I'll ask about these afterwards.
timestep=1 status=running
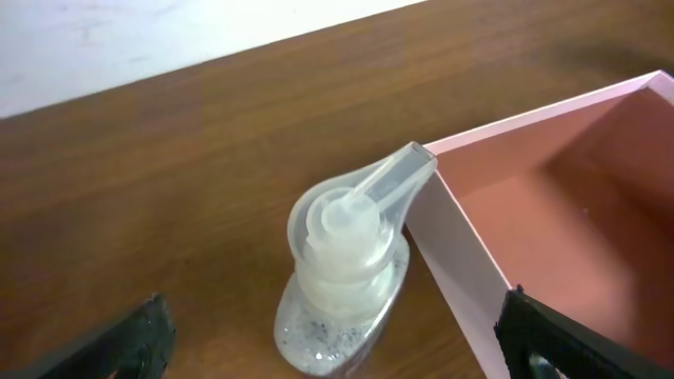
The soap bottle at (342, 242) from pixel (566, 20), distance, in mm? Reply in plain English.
distance from the soap bottle at (342, 242) to pixel (566, 20) is roughly 498 millimeters

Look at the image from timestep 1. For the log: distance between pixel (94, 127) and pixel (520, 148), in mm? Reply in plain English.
Between pixel (94, 127) and pixel (520, 148), the distance is 424 millimeters.

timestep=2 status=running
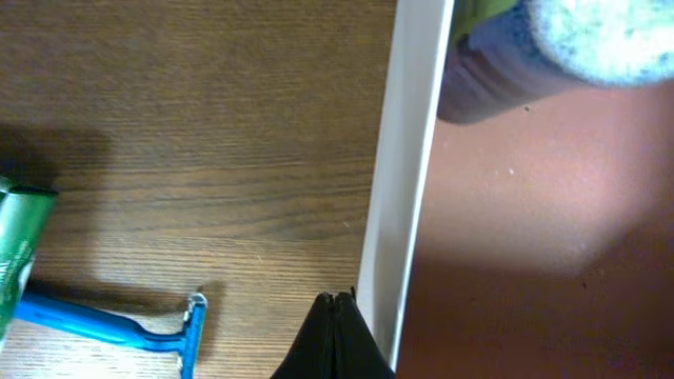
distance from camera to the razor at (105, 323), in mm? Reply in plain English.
Looking through the camera, the razor at (105, 323) is about 158 millimeters away.

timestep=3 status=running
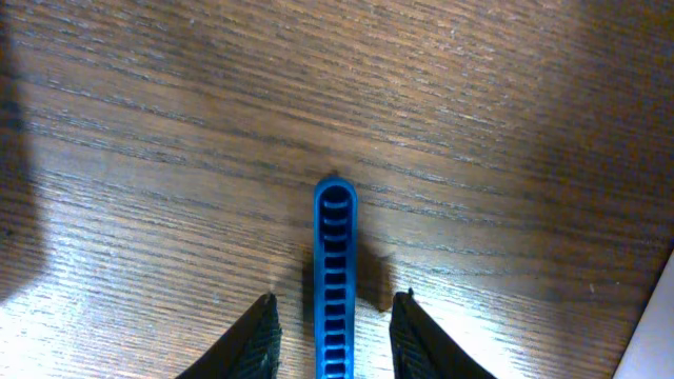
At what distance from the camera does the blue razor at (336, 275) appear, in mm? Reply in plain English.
Relative to the camera, the blue razor at (336, 275) sits at a depth of 94 millimeters.

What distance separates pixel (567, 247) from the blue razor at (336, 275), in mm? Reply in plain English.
The distance separating pixel (567, 247) and the blue razor at (336, 275) is roughly 72 millimeters.

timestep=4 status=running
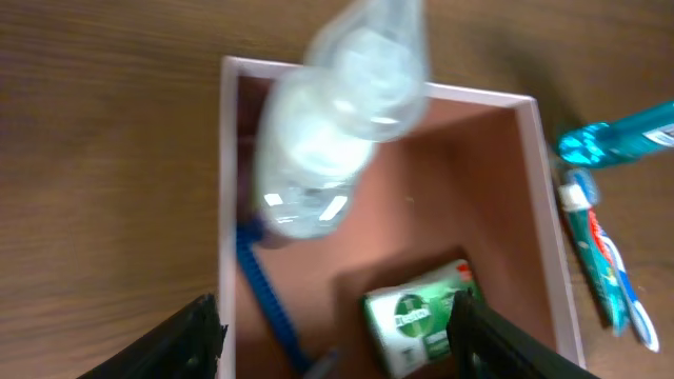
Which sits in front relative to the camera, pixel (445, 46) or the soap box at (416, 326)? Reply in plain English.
Weighing pixel (445, 46) against the soap box at (416, 326) for camera distance, the nearer is the soap box at (416, 326).

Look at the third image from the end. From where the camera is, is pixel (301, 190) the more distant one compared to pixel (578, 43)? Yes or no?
Yes

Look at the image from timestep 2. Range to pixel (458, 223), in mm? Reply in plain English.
The depth of pixel (458, 223) is 167 millimeters.

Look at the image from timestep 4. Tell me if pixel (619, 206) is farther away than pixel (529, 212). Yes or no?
Yes

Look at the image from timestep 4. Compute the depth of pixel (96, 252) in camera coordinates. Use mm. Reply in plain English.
From where the picture was taken, pixel (96, 252) is about 205 millimeters away.

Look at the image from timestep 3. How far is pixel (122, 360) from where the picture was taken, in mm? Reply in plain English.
Pixel (122, 360) is at a depth of 96 millimeters.

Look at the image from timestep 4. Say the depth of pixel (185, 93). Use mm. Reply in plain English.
From where the picture was taken, pixel (185, 93) is about 243 millimeters away.

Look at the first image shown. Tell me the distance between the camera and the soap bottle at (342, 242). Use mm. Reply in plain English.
The range from the camera to the soap bottle at (342, 242) is 114 millimeters.

